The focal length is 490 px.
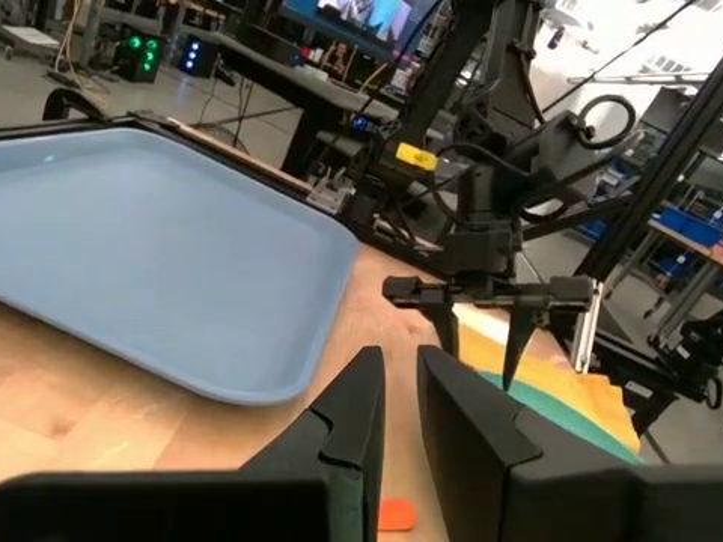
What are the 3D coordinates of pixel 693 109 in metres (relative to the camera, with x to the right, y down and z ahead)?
(0.497, -0.242, 0.738)

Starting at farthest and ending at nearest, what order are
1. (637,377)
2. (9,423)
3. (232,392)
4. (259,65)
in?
(259,65), (637,377), (232,392), (9,423)

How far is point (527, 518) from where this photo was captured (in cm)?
5.4

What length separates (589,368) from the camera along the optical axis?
86.8 centimetres

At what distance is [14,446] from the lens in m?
0.27

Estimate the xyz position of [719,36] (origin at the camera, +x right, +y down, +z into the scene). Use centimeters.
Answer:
(272.2, -178.4, 376.4)

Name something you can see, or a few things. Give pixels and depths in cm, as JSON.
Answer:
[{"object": "yellow cloth", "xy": [544, 369], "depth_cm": 63.6}, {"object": "tray", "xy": [121, 240], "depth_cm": 48.5}]

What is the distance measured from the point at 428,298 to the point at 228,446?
0.23m

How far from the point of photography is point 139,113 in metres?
0.80

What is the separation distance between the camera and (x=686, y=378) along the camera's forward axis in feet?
2.95

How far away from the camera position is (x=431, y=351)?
10.4 cm

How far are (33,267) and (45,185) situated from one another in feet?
0.54

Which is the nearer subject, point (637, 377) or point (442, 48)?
point (442, 48)

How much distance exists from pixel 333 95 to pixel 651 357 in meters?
0.93

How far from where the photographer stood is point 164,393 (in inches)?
13.52

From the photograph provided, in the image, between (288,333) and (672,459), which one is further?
(672,459)

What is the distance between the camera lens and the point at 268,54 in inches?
53.57

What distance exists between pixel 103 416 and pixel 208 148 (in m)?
0.66
